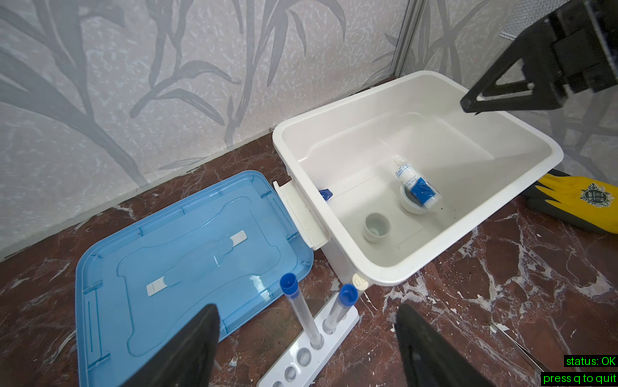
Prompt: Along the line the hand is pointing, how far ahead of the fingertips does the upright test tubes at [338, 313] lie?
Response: 81 millimetres

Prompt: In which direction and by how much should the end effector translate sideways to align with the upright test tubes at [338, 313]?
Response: right: 32 millimetres

